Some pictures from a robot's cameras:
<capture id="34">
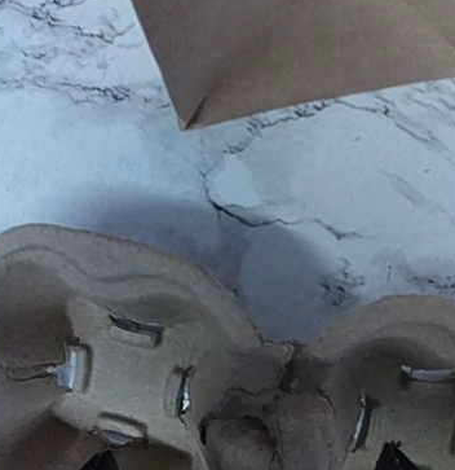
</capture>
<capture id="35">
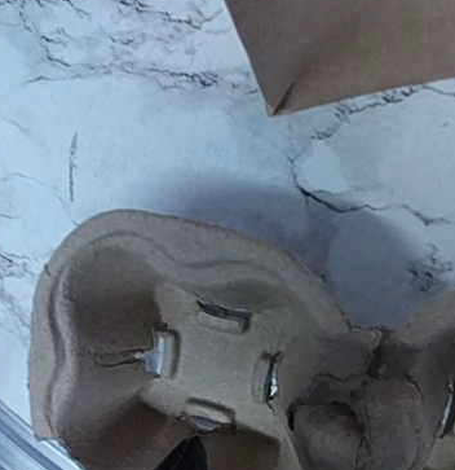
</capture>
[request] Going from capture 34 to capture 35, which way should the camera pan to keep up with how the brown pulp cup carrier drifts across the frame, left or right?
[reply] right
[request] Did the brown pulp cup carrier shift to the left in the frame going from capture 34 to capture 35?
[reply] no
